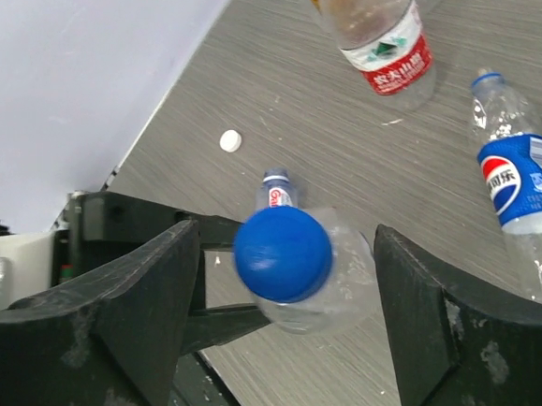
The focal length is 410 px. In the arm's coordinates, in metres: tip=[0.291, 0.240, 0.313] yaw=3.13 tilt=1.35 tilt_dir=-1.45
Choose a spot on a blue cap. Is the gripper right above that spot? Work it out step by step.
Blue cap: at (282, 253)
Spot straight below the gripper: (284, 233)
Gap right in the image ≈ 0.011 m
Gap up in the image ≈ -0.013 m
Image right, in the arm's axes = (cos(yaw), sin(yaw)) = (cos(3.13), sin(3.13)) = (-1.000, 0.012)
Image up, in the arm's axes = (-sin(yaw), cos(yaw)) = (-0.012, -1.000)
Move = gap right × image right + gap up × image up = 0.011 × (-1.000, 0.012) + (-0.013) × (-0.012, -1.000) = (-0.011, 0.013) m
Goal = tip + move = (0.291, 0.240) + (-0.011, 0.013) = (0.280, 0.253) m
Distance to move = √((-0.011)² + 0.013²) = 0.017 m
Lined up (within 0.02 m)? 0.017 < 0.02, so yes
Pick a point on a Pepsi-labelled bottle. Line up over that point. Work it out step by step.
Pepsi-labelled bottle: at (526, 186)
Spot straight below the gripper: (284, 233)
Gap right in the image ≈ 0.089 m
Gap up in the image ≈ 0.094 m
Image right, in the arm's axes = (cos(yaw), sin(yaw)) = (cos(3.13), sin(3.13)) = (-1.000, 0.012)
Image up, in the arm's axes = (-sin(yaw), cos(yaw)) = (-0.012, -1.000)
Move = gap right × image right + gap up × image up = 0.089 × (-1.000, 0.012) + 0.094 × (-0.012, -1.000) = (-0.090, -0.093) m
Goal = tip + move = (0.291, 0.240) + (-0.090, -0.093) = (0.201, 0.147) m
Distance to move = √((-0.090)² + (-0.093)²) = 0.129 m
Lined up already (within 0.02 m)? 0.129 ≥ 0.02, so no
